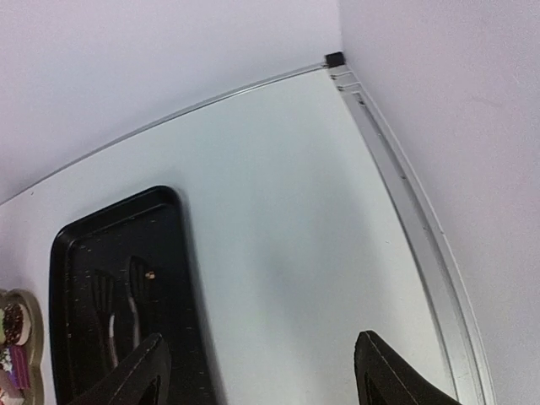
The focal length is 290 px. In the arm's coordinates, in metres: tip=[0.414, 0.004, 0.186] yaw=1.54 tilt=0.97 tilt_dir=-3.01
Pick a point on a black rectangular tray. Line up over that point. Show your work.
Black rectangular tray: at (143, 227)
Going straight down, the gripper lands at: (309, 346)
Gap right in the picture ≈ -0.204 m
Gap up in the picture ≈ 0.148 m
Picture right, in the arm's axes = (cos(yaw), sin(yaw)) = (cos(1.54), sin(1.54)) = (0.031, 1.000)
Picture up, in the arm's axes = (-sin(yaw), cos(yaw)) = (-1.000, 0.031)
Move = gap right · picture right + gap up · picture up = -0.204 · (0.031, 1.000) + 0.148 · (-1.000, 0.031) = (-0.154, -0.199) m
New position = tip + move = (0.414, 0.004) + (-0.154, -0.199) = (0.260, -0.195) m
Distance to move = √((-0.154)² + (-0.199)²) = 0.252 m
Lined up before moving (within 0.02 m)? 0.252 ≥ 0.02, so no
